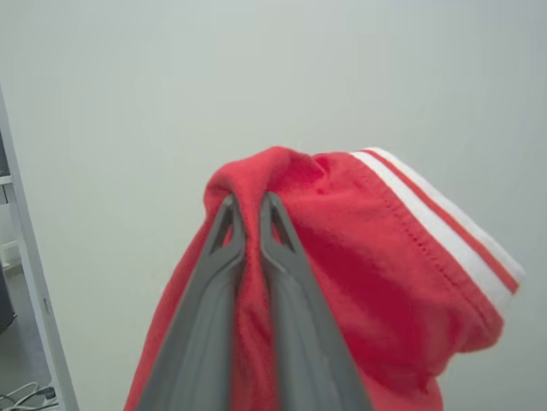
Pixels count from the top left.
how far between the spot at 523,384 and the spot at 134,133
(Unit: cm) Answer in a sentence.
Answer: distance from the spot at 523,384 to the spot at 134,133 is roughly 72.0 cm
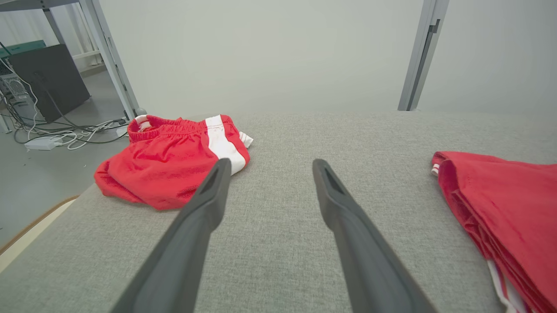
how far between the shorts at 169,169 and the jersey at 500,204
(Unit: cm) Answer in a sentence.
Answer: distance from the shorts at 169,169 to the jersey at 500,204 is roughly 31.7 cm
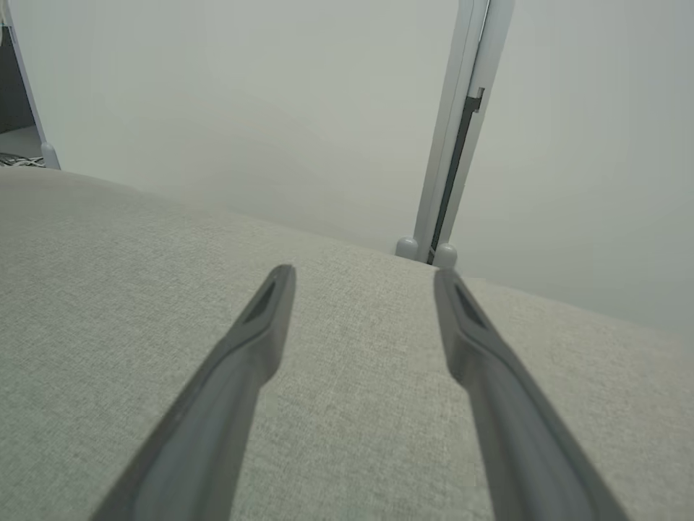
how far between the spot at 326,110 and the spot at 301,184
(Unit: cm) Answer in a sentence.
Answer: distance from the spot at 326,110 to the spot at 301,184 is roughly 14.5 cm
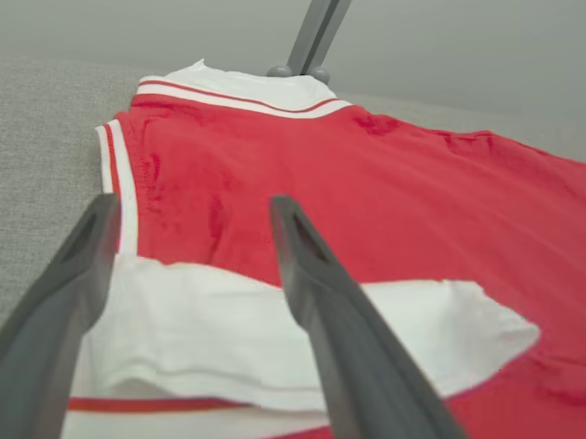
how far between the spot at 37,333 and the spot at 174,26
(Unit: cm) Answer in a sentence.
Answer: distance from the spot at 37,333 to the spot at 174,26 is roughly 55.3 cm
